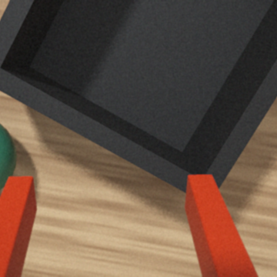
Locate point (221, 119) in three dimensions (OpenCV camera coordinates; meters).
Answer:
(0.037, -0.009, 0.188)

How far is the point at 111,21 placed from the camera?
0.21m

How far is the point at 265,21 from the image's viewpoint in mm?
205

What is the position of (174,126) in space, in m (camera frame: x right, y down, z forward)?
(0.019, -0.006, 0.220)

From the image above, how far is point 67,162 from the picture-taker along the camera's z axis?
22.3 centimetres

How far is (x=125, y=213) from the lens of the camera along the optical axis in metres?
0.23

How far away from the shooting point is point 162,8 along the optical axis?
0.21 metres

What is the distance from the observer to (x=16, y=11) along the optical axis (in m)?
0.15

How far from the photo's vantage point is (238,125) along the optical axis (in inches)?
6.53

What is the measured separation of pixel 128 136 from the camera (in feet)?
0.56

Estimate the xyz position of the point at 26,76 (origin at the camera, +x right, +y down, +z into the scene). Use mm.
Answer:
(-48, -26, 174)

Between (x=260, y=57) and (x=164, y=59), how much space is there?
1.99 inches

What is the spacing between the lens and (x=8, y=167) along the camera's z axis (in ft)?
0.63
